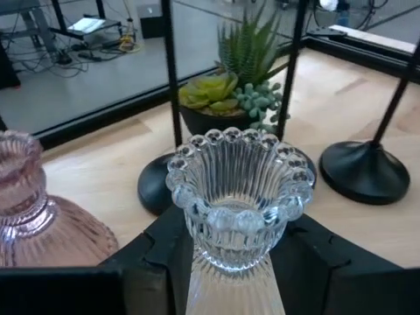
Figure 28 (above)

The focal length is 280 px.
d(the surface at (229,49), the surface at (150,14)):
3372 millimeters
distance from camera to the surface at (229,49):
296 millimeters
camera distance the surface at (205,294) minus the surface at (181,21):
-3382 millimeters
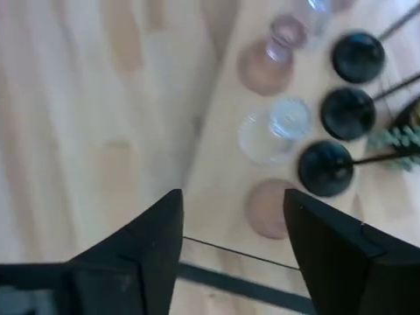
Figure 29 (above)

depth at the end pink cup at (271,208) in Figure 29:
329 millimeters
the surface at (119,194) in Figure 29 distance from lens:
363 millimeters
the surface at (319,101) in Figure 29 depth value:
349 millimeters
